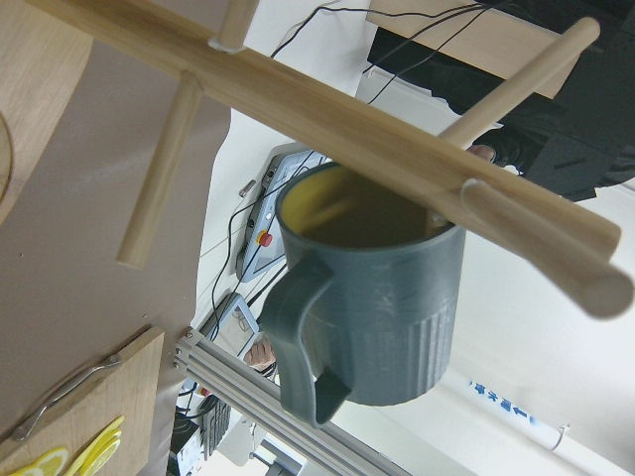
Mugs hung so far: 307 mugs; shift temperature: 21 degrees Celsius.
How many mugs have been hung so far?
A total of 307 mugs have been hung so far.
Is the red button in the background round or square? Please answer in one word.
Round
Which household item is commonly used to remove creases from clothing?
A clothes iron
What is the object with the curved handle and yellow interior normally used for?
Holding drinks
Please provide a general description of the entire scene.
The view is tilted and shows a dark grey-green mug with a yellow interior beside a wooden rack with several pegs. Below and to the left are a brown surface and a wooden board with a metal handle and yellow fruit designs. The background contains cables, electronic devices, a metal rail and a white floor.
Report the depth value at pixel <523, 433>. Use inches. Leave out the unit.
100.7
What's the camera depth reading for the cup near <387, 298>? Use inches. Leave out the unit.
6.9
